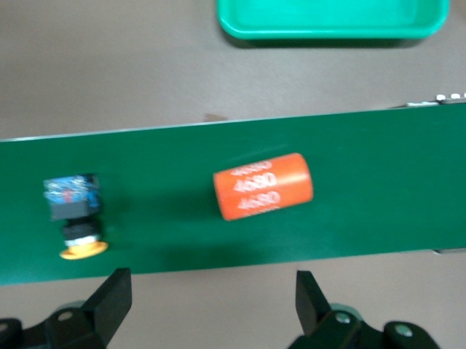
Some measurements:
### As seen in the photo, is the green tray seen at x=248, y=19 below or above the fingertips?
Above

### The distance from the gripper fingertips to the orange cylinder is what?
100 millimetres

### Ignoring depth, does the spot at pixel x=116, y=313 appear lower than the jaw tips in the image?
Yes

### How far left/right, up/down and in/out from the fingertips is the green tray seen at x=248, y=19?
Right 29 millimetres; up 221 millimetres; forward 188 millimetres

